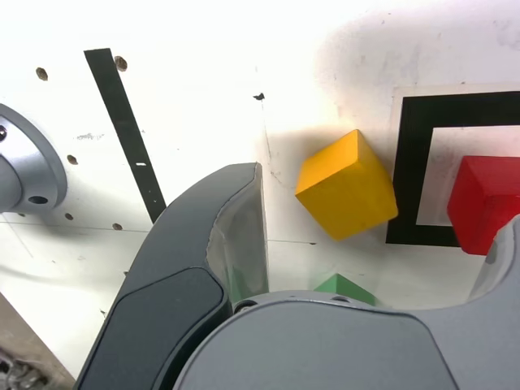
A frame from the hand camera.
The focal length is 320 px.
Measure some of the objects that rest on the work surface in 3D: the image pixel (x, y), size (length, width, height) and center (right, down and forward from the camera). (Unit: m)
yellow cube: [344, 186], [0.042, 0.041, 0.041], [0.051, -0.008, 0.187] m

